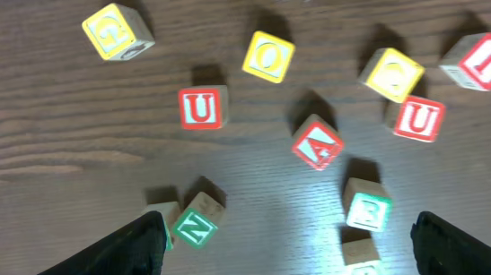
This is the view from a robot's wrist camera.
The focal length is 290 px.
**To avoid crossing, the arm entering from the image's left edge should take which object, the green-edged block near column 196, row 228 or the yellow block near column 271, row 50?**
The green-edged block

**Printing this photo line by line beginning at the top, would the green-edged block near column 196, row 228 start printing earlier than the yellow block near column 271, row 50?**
No

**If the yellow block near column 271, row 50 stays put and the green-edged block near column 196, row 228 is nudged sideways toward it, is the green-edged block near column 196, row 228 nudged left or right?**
Right

